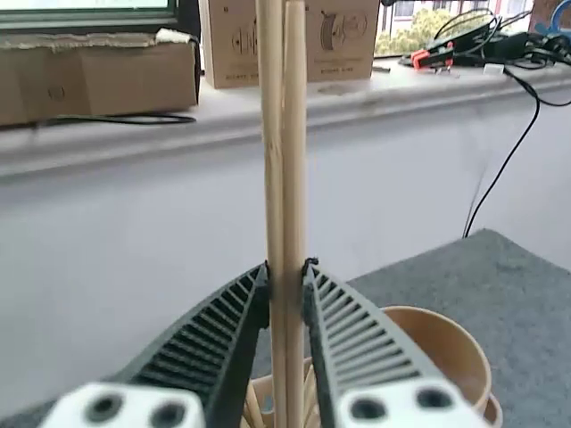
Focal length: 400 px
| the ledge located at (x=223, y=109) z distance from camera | 13 in |
